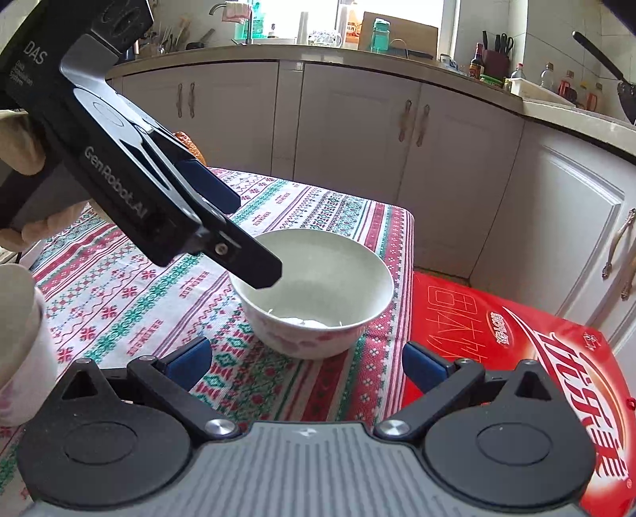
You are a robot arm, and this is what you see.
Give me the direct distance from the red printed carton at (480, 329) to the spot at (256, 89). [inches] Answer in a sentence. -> The Euclidean distance from the red printed carton at (480, 329) to the spot at (256, 89) measures 39.1 in.
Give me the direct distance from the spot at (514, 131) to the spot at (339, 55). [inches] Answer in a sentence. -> The Euclidean distance from the spot at (514, 131) to the spot at (339, 55) measures 24.4 in.
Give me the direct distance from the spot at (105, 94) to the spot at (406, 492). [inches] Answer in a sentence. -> The Euclidean distance from the spot at (105, 94) to the spot at (406, 492) measures 7.2 in.
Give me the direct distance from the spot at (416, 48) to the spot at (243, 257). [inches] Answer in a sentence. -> The Euclidean distance from the spot at (416, 48) to the spot at (243, 257) measures 54.5 in.
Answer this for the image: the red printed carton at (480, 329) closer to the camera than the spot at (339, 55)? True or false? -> True
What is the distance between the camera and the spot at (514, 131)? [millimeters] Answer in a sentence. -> The spot at (514, 131) appears at a camera distance of 720 mm.
